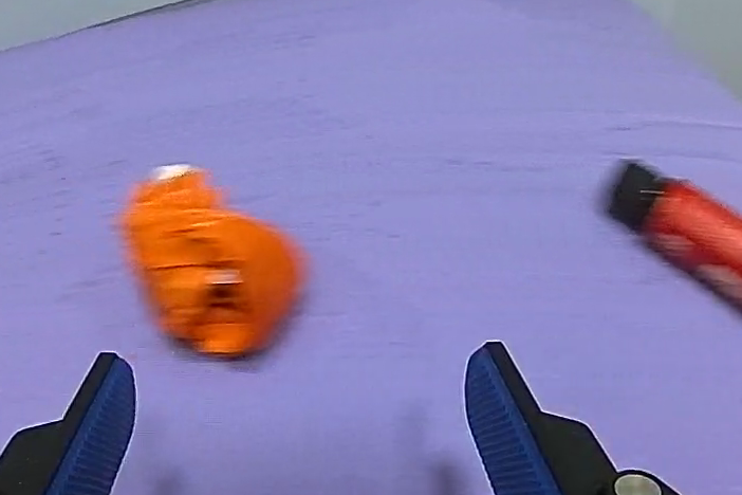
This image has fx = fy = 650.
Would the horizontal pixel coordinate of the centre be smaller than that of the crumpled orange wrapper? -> No.
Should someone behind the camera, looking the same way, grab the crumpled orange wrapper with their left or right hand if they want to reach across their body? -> Right.
